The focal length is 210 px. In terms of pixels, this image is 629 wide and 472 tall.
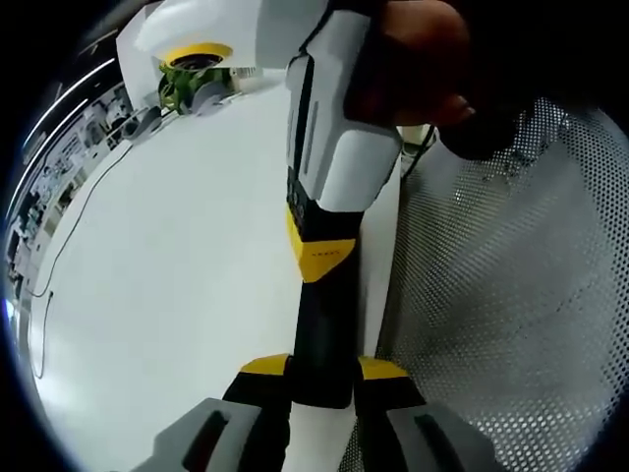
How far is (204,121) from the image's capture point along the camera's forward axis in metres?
0.354

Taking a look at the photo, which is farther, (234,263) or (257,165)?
(257,165)

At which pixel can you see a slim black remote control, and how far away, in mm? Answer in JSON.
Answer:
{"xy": [319, 329], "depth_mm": 121}

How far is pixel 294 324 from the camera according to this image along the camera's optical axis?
5.39 inches

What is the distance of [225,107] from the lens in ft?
1.285

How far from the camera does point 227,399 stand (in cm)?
5.9

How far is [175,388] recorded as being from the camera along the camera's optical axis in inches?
4.12

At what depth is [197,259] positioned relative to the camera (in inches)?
6.50

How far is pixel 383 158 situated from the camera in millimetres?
54

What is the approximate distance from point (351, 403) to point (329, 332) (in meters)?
0.052

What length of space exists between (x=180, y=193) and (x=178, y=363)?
0.207m

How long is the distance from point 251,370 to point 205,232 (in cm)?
14.9

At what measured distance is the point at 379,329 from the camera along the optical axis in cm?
13.4

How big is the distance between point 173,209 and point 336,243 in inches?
8.84

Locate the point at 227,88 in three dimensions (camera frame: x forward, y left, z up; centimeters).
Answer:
(41.1, 28.2, 47.8)

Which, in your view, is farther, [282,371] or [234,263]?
[234,263]

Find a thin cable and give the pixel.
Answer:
[69, 236]

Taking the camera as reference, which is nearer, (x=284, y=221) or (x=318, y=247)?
(x=318, y=247)

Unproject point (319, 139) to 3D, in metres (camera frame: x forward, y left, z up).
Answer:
(0.053, 0.001, 0.032)

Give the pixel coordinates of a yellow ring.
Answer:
(197,54)
